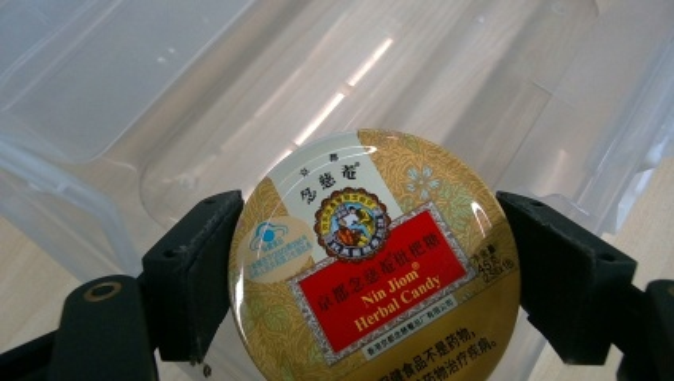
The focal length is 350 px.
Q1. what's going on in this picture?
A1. a black gripper is holding a round nin jiom herbal candy tin over a clear plastic container on a light wood-look surface.

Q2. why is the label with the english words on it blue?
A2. it's not blue, it's red

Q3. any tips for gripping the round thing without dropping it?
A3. squeeze it gently on opposite sides of the rim, since the shiny surface could slip.

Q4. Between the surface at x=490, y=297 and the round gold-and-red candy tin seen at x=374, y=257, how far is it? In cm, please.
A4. It's about 3 centimetres.

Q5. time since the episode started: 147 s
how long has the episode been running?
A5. 147 seconds

